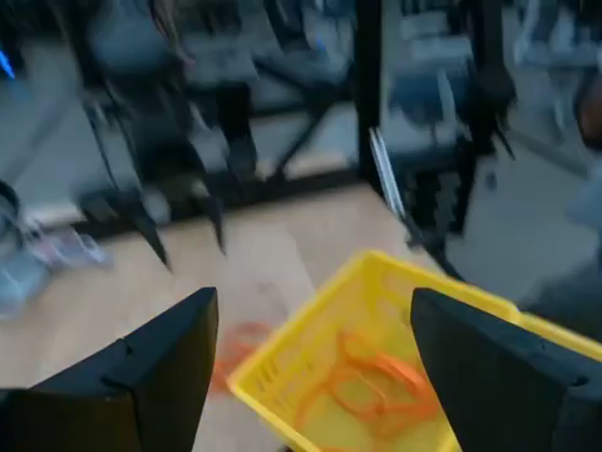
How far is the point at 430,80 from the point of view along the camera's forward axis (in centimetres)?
200.6

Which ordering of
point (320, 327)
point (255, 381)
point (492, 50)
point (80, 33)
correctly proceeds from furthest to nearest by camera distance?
point (80, 33), point (492, 50), point (320, 327), point (255, 381)

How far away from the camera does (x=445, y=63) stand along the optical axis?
6.469 feet

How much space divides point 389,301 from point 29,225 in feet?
2.152

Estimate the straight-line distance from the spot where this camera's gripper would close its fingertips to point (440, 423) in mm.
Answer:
198

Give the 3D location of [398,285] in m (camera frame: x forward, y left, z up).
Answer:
(0.309, -0.072, -0.045)

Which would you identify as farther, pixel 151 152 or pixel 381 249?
pixel 381 249

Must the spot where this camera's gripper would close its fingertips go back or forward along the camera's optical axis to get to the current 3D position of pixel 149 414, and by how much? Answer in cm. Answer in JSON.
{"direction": "back", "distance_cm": 4.8}

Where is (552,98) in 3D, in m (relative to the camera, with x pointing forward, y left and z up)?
(2.935, -1.760, 0.893)

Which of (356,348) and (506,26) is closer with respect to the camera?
(356,348)

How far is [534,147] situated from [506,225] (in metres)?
0.933

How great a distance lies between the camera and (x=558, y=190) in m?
2.210

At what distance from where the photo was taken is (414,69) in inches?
79.06

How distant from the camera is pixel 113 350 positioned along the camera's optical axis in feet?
0.221

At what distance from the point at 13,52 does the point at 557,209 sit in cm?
607.8

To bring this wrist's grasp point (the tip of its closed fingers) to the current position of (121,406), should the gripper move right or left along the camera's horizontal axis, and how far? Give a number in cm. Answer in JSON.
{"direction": "left", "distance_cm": 2.8}

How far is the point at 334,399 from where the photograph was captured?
0.908 ft

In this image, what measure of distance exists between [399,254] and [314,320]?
392 millimetres

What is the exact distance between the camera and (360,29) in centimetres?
64.9

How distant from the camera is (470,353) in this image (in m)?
0.080

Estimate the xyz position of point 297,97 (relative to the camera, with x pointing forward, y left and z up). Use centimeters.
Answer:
(111.7, 1.1, 35.2)

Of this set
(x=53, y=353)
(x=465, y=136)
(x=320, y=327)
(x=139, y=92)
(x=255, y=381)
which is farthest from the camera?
(x=465, y=136)

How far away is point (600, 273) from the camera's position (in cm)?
78.9

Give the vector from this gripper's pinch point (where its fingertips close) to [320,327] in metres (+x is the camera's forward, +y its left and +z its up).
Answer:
(0.169, -0.009, -0.049)

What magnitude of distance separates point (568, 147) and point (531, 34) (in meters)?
0.765

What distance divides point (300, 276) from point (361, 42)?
388 mm
